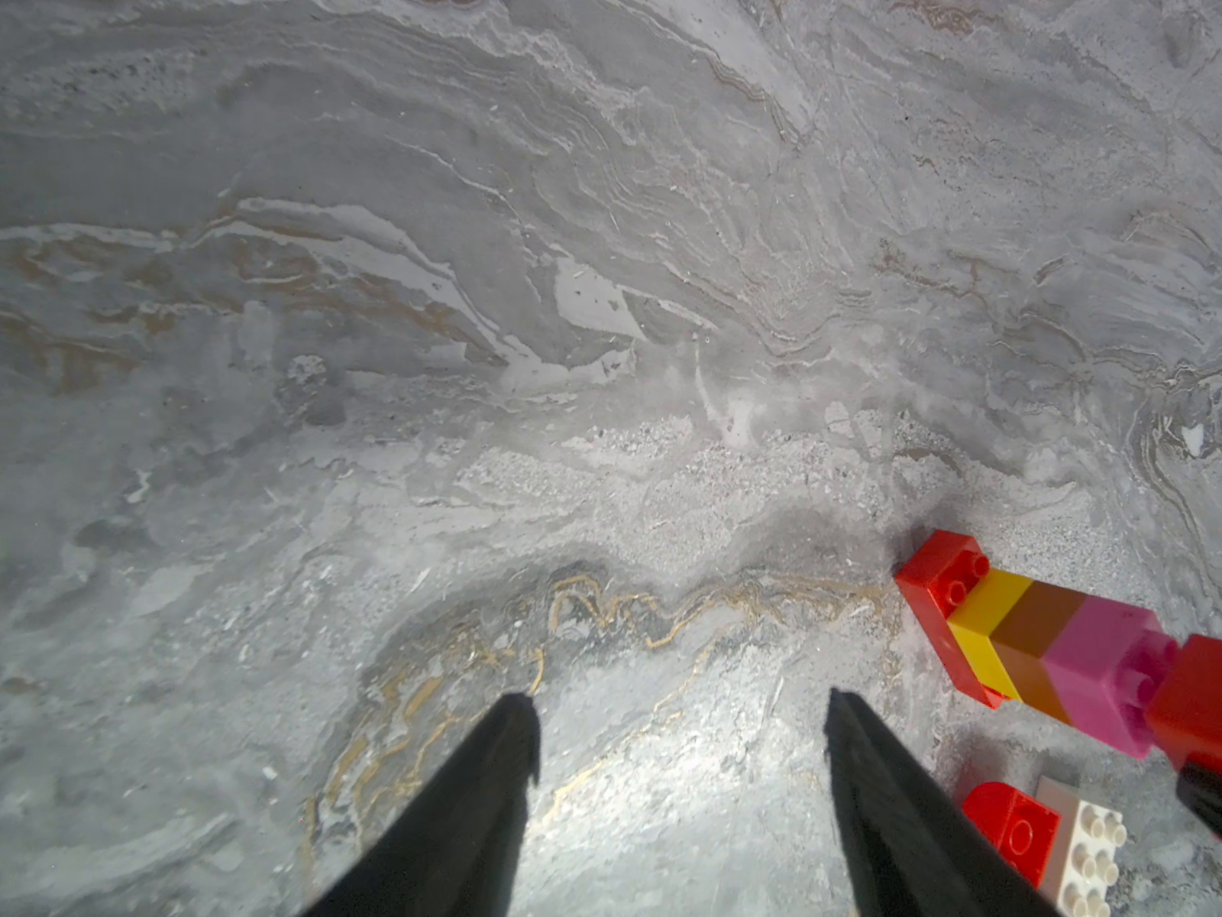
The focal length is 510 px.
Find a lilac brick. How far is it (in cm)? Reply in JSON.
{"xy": [1110, 660], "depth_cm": 16.1}
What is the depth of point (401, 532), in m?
0.157
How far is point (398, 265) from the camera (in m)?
0.159
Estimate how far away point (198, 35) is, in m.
0.142
